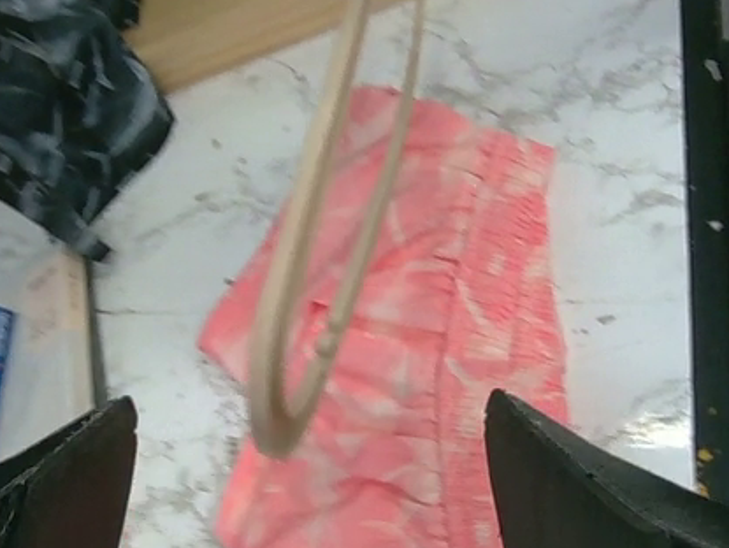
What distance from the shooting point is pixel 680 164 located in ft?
1.54

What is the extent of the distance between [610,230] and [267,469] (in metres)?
0.28

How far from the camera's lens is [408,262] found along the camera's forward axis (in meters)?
0.46

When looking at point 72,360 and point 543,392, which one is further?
point 72,360

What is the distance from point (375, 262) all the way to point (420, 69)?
206 millimetres

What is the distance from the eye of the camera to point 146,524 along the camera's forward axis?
0.49m

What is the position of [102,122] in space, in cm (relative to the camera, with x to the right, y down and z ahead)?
(-24.9, -14.4, 64.9)

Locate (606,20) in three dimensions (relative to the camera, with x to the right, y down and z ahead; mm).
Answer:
(180, -189, 541)

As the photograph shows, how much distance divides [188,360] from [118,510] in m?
0.42

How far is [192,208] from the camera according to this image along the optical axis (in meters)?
0.61

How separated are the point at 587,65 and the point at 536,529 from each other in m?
0.48

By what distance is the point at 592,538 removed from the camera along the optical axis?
0.09 m

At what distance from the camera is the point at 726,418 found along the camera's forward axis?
15.54 inches

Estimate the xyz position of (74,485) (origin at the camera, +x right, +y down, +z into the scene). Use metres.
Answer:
(-0.046, 0.034, 0.105)

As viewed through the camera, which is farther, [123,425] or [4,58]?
[4,58]

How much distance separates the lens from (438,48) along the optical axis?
58.9cm

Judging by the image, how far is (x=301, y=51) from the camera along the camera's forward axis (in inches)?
25.47

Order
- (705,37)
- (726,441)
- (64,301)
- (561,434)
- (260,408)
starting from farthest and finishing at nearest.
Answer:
(64,301), (705,37), (726,441), (260,408), (561,434)

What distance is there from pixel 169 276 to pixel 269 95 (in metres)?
0.19

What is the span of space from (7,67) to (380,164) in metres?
0.36

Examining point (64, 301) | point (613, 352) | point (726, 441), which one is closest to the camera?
point (726, 441)

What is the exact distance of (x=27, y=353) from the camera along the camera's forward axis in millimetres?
566

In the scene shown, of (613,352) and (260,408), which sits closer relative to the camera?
(260,408)
